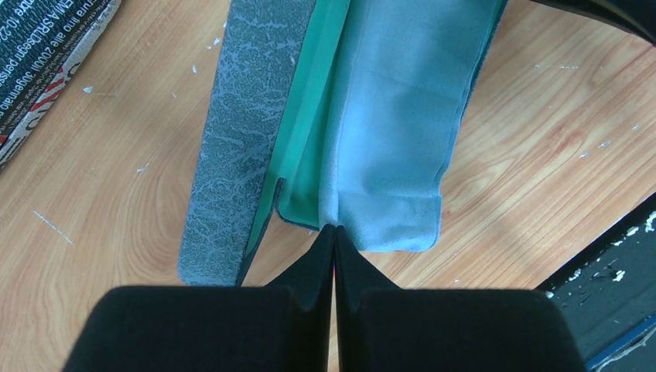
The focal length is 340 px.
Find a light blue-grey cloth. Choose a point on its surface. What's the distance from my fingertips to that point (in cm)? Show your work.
Where the fingertips would meet: at (332, 231), depth ≈ 14.9 cm
Light blue-grey cloth: at (415, 42), depth ≈ 14.2 cm
Ahead = object depth − fingertip depth = 14.2 − 14.9 = -0.7 cm
Right of the fingertips ≈ 3.6 cm
Down from the fingertips ≈ -8.1 cm
Distance = √(ahead² + right² + down²) = √((-0.7)² + 3.6² + (-8.1)²) = 8.9 cm
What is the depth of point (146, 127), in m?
0.152
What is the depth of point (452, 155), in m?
0.160
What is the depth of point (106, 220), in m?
0.164
